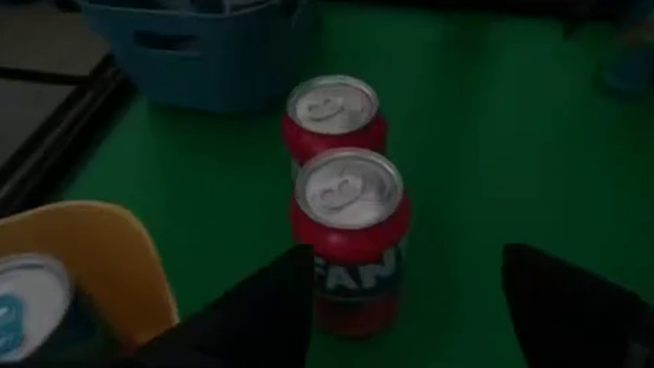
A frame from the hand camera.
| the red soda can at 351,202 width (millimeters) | 55 |
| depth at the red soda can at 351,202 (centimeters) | 23 |
